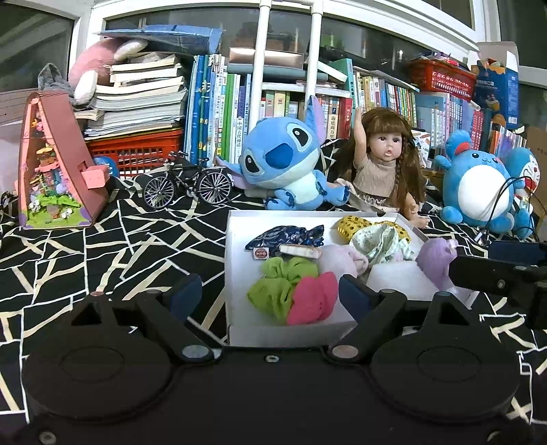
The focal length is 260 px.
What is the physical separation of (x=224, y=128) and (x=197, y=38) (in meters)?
0.194

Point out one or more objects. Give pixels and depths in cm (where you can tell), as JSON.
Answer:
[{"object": "doll", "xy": [386, 164], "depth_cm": 45.9}, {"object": "model bicycle", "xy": [186, 185], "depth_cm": 46.5}, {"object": "round blue plush", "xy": [479, 188], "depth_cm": 42.0}, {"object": "blue Stitch plush", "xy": [287, 161], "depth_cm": 40.7}, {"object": "green scrunchie", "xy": [279, 286], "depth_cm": 20.5}, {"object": "white box", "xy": [236, 270]}]

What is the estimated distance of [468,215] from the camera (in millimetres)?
454

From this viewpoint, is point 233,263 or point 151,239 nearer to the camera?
point 233,263

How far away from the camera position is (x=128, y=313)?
0.262ft

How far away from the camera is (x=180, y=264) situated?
0.968 ft

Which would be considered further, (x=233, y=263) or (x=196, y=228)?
(x=196, y=228)

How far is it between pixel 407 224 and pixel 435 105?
41.6 cm

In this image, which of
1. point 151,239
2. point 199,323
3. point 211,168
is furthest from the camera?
point 211,168

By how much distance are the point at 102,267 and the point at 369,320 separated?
31.1 cm

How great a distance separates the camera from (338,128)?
53.6cm

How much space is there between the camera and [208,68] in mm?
414

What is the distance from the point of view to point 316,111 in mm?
458

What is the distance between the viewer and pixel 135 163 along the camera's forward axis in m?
0.455

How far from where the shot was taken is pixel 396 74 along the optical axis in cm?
53.8

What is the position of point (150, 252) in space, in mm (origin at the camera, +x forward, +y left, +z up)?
(309, 160, -48)

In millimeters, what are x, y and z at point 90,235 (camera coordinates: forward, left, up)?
(327, 286, -31)

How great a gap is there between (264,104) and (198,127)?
14.3 centimetres
